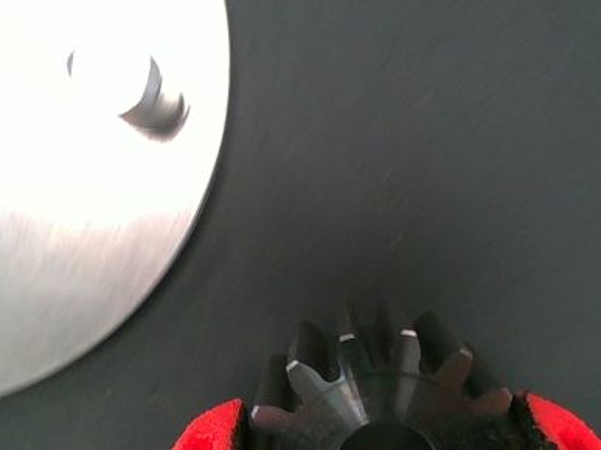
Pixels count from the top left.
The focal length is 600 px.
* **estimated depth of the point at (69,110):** 117 mm
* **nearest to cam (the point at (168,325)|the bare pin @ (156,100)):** the bare pin @ (156,100)
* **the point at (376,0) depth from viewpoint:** 125 mm
